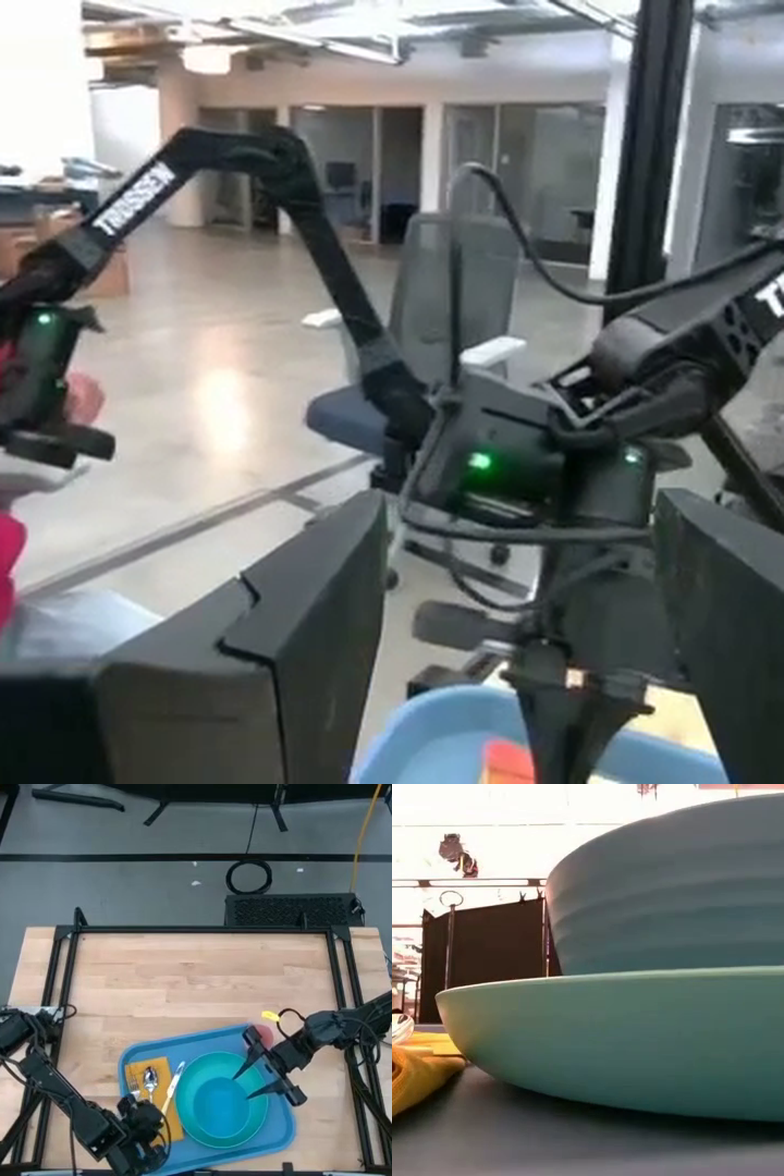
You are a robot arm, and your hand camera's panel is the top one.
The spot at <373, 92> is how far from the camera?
Approx. 5.64 m.
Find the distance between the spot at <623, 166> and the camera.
Approx. 0.54 m.
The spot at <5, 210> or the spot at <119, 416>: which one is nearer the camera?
The spot at <119, 416>.
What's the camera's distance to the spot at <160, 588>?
Approx. 2.07 m.
